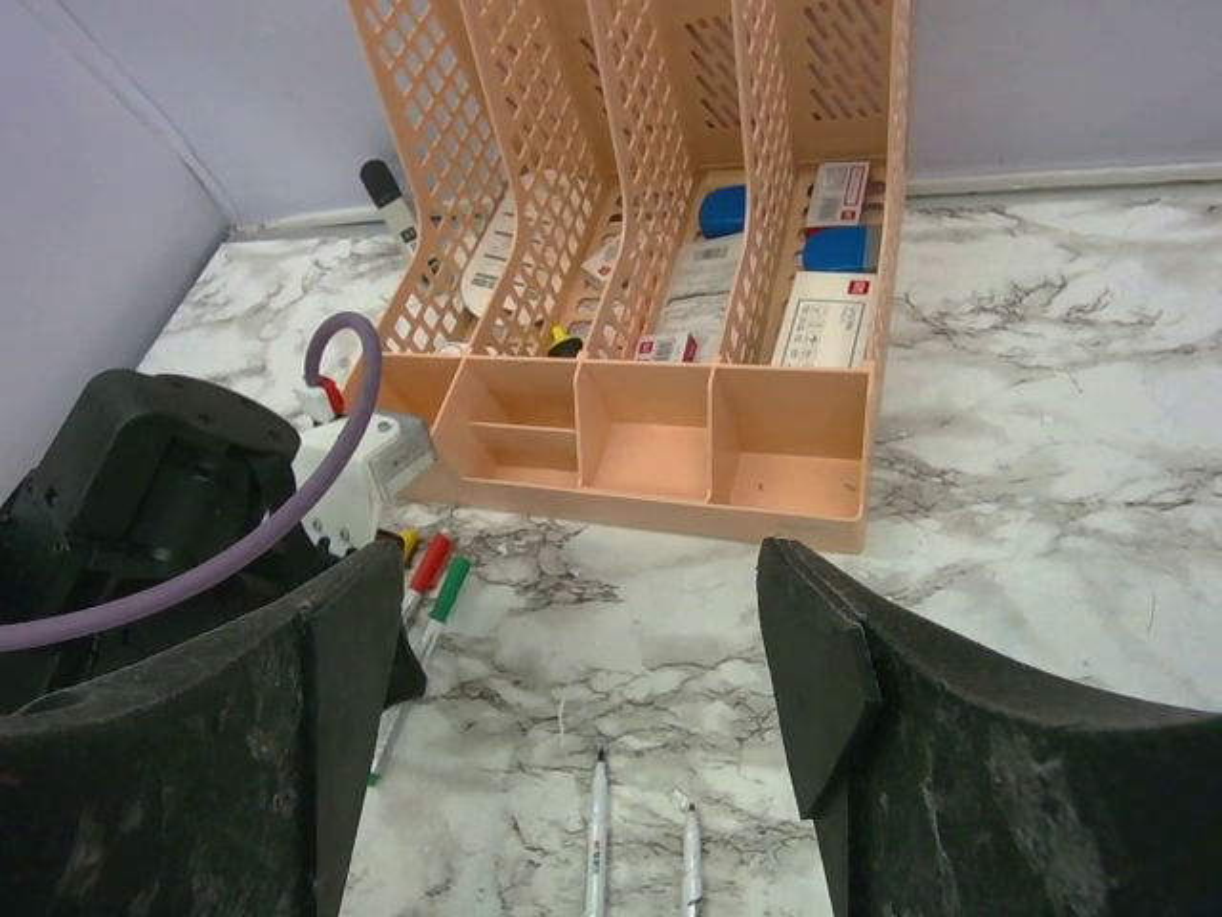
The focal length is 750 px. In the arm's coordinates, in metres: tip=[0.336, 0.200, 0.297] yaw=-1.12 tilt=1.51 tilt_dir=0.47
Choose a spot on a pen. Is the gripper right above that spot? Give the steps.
Pen: pixel (596, 868)
Spot straight below the gripper: (764, 815)
Error right in the picture: about -0.085 m
Error up in the picture: about -0.019 m
Picture right, in the arm's axes = (cos(yaw), sin(yaw)) = (cos(-1.12), sin(-1.12)) = (0.436, -0.900)
Picture up, in the arm's axes = (-sin(yaw), cos(yaw)) = (0.900, 0.436)
Move = error right * picture right + error up * picture up = -0.085 * (0.436, -0.900) + (-0.019) * (0.900, 0.436) = (-0.054, 0.068) m
New position = tip + move = (0.336, 0.200) + (-0.054, 0.068) = (0.282, 0.268) m
Length of the move = sqrt((-0.054)^2 + 0.068^2) = 0.087 m
Lined up (within 0.02 m)? 0.087 >= 0.02, so no
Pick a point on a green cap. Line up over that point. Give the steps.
Green cap: pixel (461, 564)
Spot straight below the gripper: (764, 815)
Error right in the picture: about -0.173 m
Error up in the picture: about 0.159 m
Picture right, in the arm's axes = (cos(yaw), sin(yaw)) = (cos(-1.12), sin(-1.12)) = (0.436, -0.900)
Picture up, in the arm's axes = (-sin(yaw), cos(yaw)) = (0.900, 0.436)
Move = error right * picture right + error up * picture up = -0.173 * (0.436, -0.900) + 0.159 * (0.900, 0.436) = (0.068, 0.225) m
New position = tip + move = (0.336, 0.200) + (0.068, 0.225) = (0.404, 0.425) m
Length of the move = sqrt(0.068^2 + 0.225^2) = 0.235 m
Lined up already (within 0.02 m)? 0.235 >= 0.02, so no
